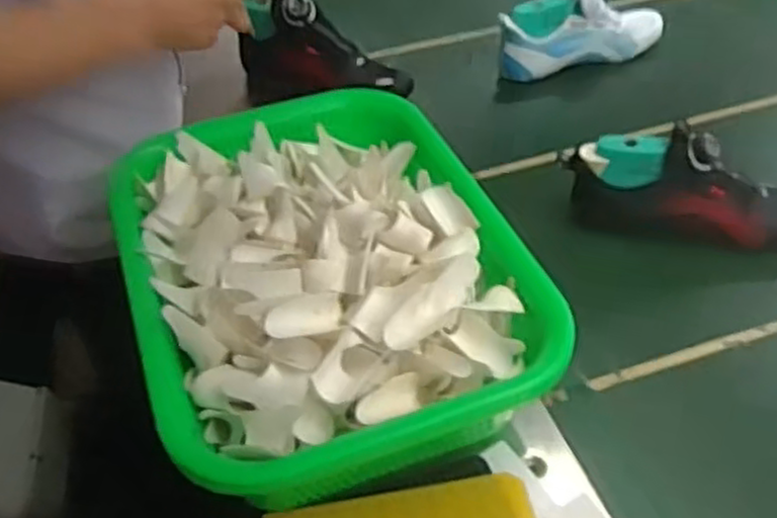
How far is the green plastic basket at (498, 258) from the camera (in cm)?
64.3
